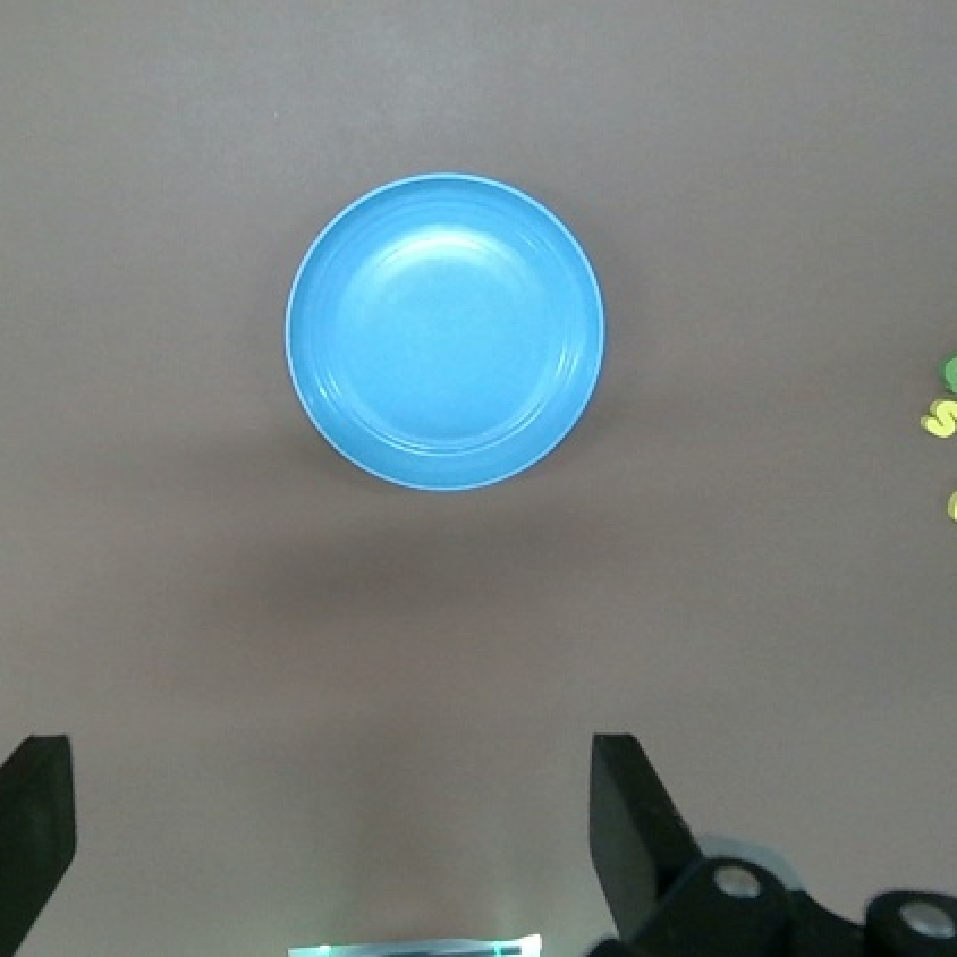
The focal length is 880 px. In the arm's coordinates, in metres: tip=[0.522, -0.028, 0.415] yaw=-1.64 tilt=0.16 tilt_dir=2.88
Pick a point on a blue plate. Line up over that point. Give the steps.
Blue plate: pixel (447, 332)
Going straight down, the gripper lands at: (393, 361)
Gap right in the picture ≈ 0.036 m
Gap up in the picture ≈ 0.018 m
Picture right, in the arm's axes = (cos(yaw), sin(yaw)) = (cos(-1.64), sin(-1.64)) = (-0.069, -0.998)
Picture up, in the arm's axes = (-sin(yaw), cos(yaw)) = (0.998, -0.069)
Move = gap right · picture right + gap up · picture up = 0.036 · (-0.069, -0.998) + 0.018 · (0.998, -0.069) = (0.015, -0.037) m
New position = tip + move = (0.522, -0.028) + (0.015, -0.037) = (0.537, -0.065) m
Distance to move = √(0.015² + (-0.037)²) = 0.040 m
Lined up to begin with (within 0.02 m)? 0.040 ≥ 0.02, so no
